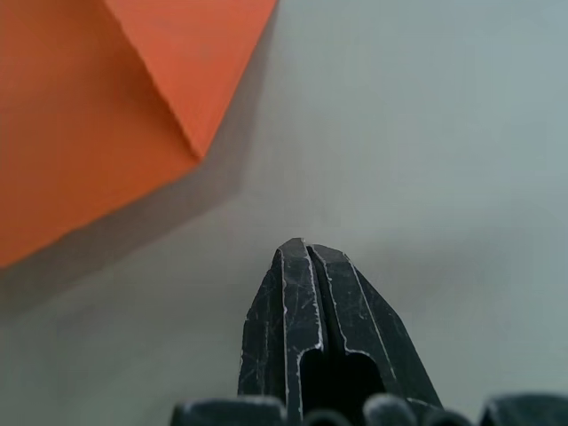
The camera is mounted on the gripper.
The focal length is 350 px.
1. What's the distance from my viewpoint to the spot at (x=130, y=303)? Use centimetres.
9.2
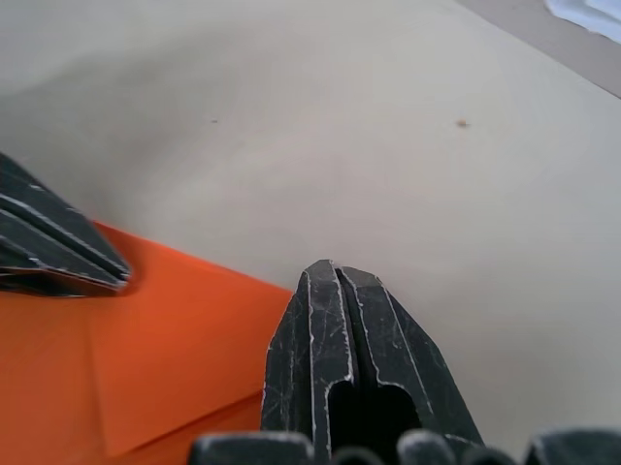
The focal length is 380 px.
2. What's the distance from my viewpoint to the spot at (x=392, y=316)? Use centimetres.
7.0
